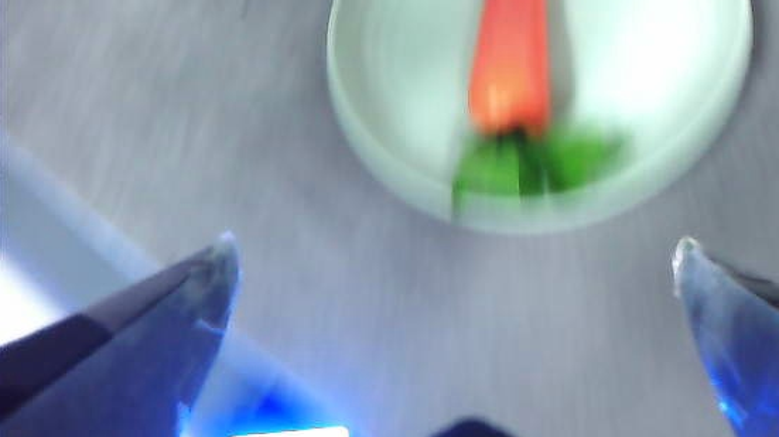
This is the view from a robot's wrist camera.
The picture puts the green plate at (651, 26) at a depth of 31.2 centimeters.
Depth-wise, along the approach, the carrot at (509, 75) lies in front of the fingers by 15.6 centimeters.
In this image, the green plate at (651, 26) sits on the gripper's right.
